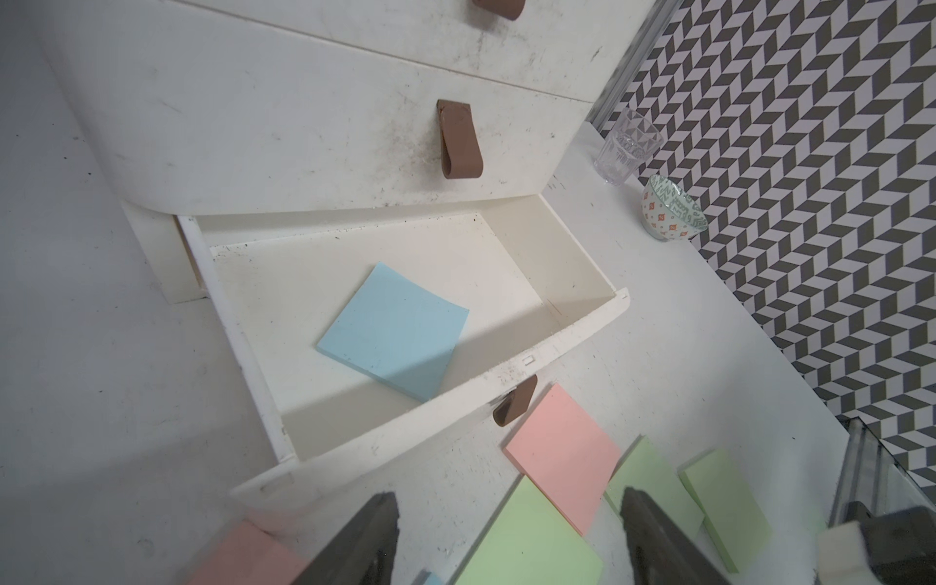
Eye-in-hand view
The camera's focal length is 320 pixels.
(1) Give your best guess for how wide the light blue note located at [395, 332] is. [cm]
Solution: 8
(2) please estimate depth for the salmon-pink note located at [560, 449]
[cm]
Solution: 25
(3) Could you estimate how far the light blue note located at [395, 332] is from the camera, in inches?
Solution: 9
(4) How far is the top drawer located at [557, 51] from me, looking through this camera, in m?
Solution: 0.18
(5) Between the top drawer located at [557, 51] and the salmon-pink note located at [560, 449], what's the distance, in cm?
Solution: 25
